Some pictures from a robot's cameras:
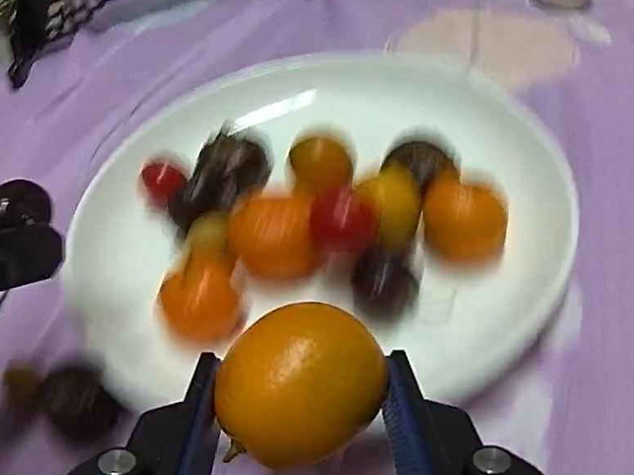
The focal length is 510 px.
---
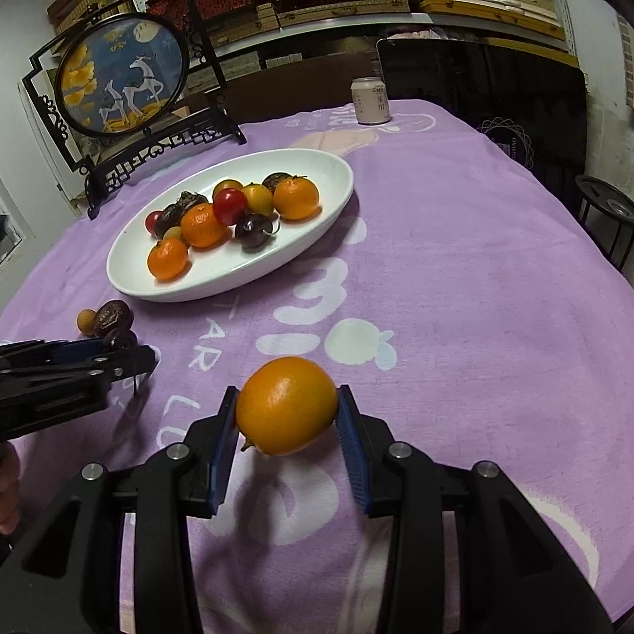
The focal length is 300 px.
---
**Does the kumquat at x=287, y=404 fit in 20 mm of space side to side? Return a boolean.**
False

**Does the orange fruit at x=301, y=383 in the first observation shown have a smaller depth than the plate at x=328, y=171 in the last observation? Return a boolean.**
True

